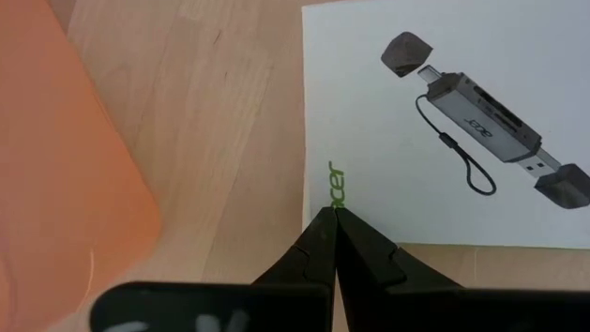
So how far away from us is the white card box at (454, 120) in this picture?
Answer:
Depth: 9.4 cm.
What depth would a depth sensor at the camera report for the surface at (108, 56)?
Answer:
I'd estimate 12.4 cm.
Compute the norm of the vector from the white card box at (454, 120) to the surface at (212, 53).
Answer:
Estimated: 9.2 cm.
The surface at (537, 237) or the surface at (212, 53): which one is farther away from the camera?
Answer:
It would be the surface at (212, 53).
How far is the surface at (194, 145) from the surface at (108, 56)?
Answer:
About 5.2 cm.
Is the surface at (7, 249) nearer to the point the photo was taken from than the surface at (529, 58)? Answer yes or no.
Answer:
no
